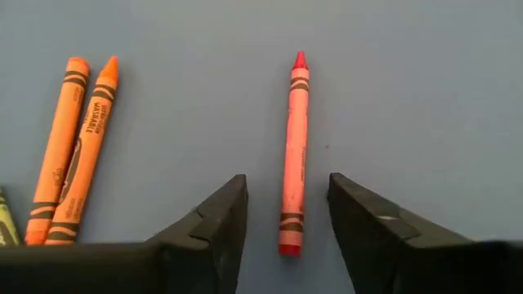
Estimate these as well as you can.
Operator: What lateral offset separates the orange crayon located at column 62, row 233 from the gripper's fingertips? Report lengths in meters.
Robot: Approximately 0.082 meters to the left.
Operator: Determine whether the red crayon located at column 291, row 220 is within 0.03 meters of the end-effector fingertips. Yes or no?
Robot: yes
